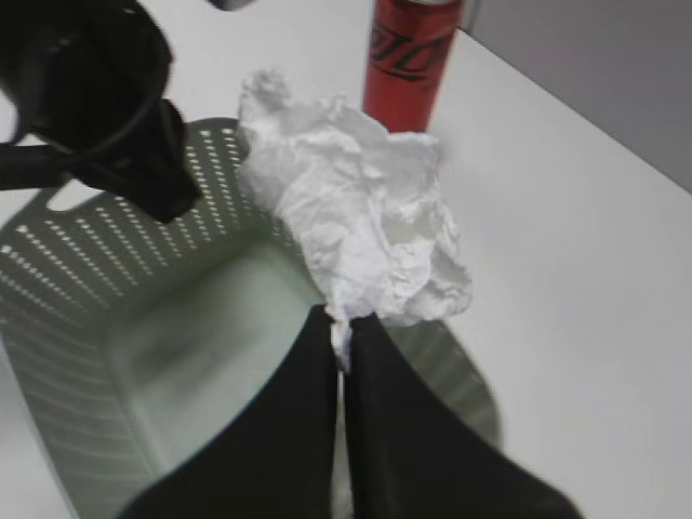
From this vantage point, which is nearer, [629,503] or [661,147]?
[629,503]

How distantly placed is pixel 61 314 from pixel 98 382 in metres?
0.044

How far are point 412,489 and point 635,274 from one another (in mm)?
378

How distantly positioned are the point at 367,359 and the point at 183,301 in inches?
10.72

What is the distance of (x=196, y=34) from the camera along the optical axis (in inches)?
18.92

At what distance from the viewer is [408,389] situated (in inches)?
3.33

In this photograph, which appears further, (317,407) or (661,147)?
(661,147)

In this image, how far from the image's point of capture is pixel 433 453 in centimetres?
6.7

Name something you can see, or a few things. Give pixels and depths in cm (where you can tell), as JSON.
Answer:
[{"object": "can", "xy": [417, 60], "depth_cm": 30.1}, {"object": "wad", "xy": [357, 231]}]

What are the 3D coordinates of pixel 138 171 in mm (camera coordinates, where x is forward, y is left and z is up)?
(210, 82, 27)

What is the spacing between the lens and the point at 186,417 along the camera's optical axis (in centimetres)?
30.5

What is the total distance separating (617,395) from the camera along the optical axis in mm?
332

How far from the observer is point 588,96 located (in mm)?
446

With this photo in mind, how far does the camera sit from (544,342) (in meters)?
0.348

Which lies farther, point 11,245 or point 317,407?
point 11,245

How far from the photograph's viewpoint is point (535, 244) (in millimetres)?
388

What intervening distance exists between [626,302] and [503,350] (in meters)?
0.100

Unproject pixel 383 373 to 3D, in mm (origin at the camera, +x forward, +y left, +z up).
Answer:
(89, -6, -22)
